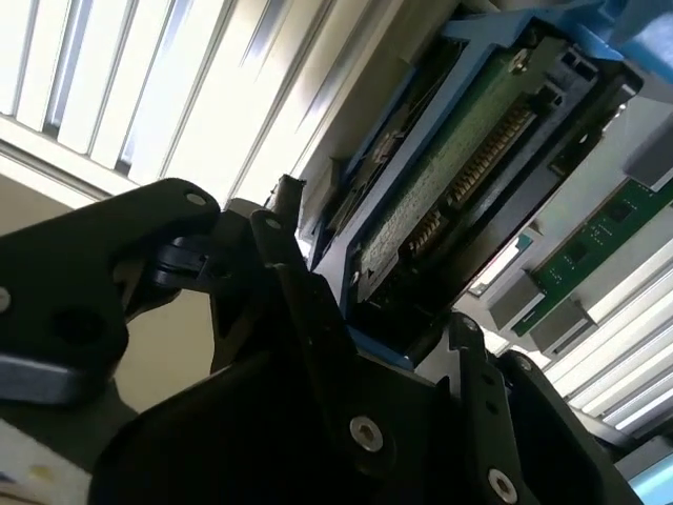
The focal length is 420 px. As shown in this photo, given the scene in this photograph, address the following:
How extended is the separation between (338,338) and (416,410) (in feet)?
0.073

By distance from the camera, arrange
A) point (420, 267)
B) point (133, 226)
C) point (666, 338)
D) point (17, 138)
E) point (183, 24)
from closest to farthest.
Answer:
point (133, 226), point (420, 267), point (183, 24), point (17, 138), point (666, 338)

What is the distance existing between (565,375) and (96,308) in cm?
33.3

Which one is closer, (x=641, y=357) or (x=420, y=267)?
(x=420, y=267)

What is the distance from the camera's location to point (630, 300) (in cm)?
27.1

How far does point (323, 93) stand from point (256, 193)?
0.070 m

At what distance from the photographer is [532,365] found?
114 mm

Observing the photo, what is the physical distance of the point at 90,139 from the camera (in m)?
0.232

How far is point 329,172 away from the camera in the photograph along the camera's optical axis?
0.209 metres

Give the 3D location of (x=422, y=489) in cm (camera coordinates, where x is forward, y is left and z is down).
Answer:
(6.9, -1.5, 4.0)

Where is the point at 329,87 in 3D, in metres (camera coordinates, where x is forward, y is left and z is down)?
(0.211, 0.003, -0.083)

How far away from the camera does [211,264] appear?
10.3 cm

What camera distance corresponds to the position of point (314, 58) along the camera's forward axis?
20.4 cm

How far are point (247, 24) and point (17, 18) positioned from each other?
11.4 cm

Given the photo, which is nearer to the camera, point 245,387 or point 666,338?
point 245,387

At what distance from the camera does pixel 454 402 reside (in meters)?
0.087

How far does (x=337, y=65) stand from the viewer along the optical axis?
20.5cm
